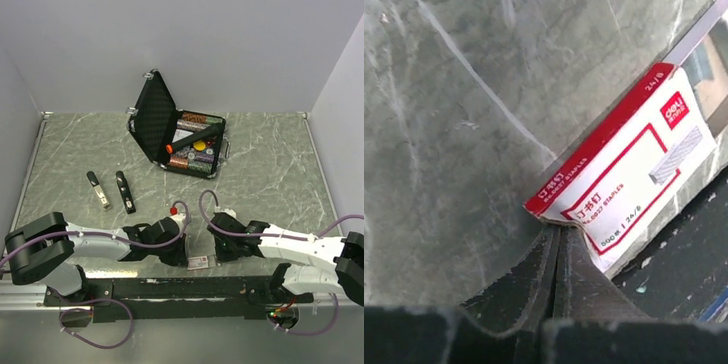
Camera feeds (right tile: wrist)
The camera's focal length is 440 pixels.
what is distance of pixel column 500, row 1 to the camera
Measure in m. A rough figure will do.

0.12 m.

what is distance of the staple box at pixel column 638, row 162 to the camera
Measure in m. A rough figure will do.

It's about 0.15 m away.

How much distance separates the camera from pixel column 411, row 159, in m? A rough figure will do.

Somewhere near 0.12 m.

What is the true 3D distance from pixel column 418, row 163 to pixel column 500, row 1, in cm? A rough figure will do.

It's about 5 cm.

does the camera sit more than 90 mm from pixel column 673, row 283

Yes

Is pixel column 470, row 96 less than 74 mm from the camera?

No

